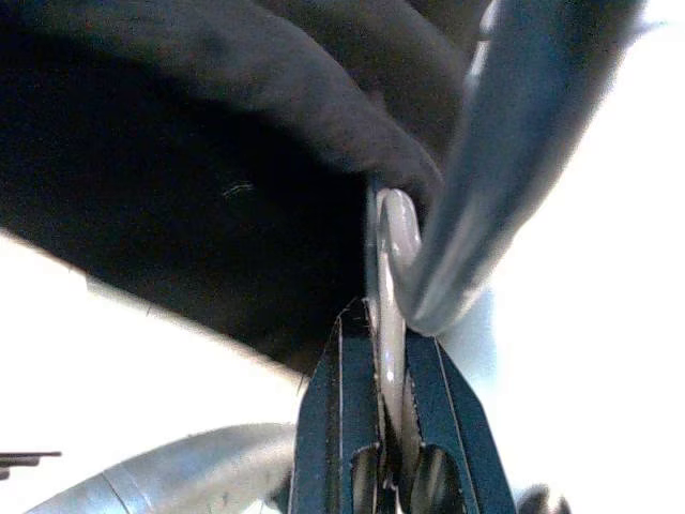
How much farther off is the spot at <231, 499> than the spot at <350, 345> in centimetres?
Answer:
That's about 31.9 cm.
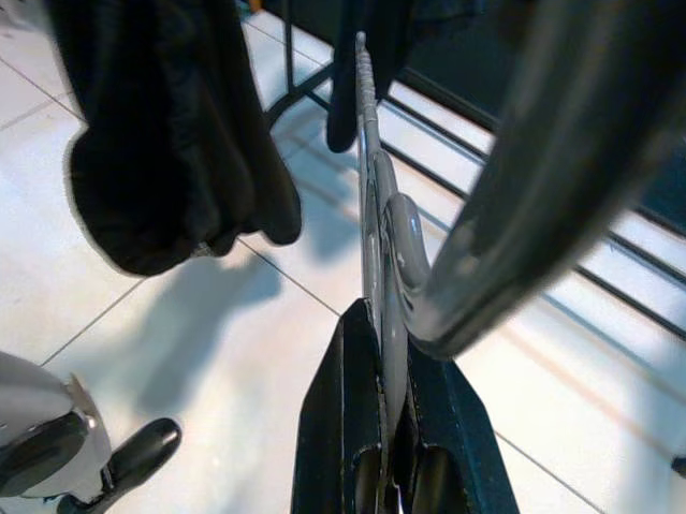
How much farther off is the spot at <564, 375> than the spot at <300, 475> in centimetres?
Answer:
That's about 72.1 cm.
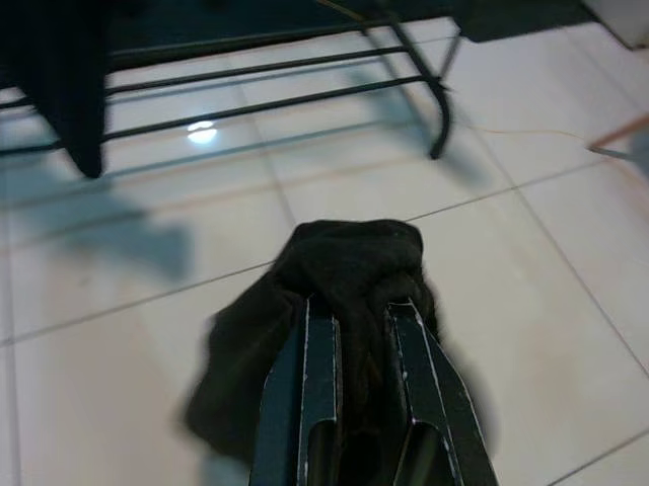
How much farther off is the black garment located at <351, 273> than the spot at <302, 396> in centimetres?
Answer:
That's about 2.4 cm.
